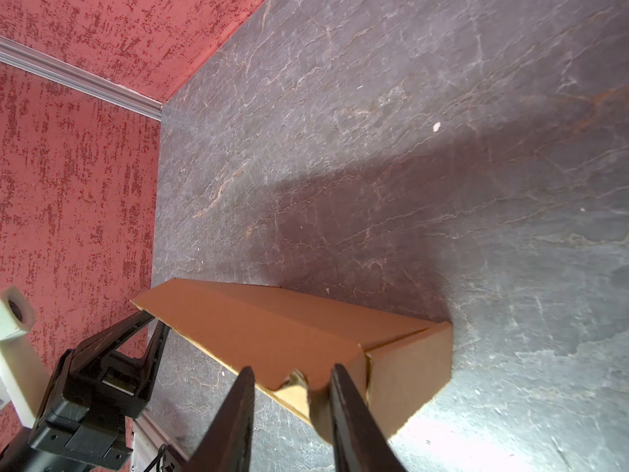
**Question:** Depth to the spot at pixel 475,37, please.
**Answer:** roughly 0.228 m

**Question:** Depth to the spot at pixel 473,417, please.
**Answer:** roughly 0.214 m

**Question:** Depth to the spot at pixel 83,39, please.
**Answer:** roughly 0.485 m

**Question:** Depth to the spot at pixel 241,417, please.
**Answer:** roughly 0.070 m

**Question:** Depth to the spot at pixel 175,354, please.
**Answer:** roughly 0.521 m

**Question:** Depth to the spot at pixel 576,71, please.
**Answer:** roughly 0.191 m

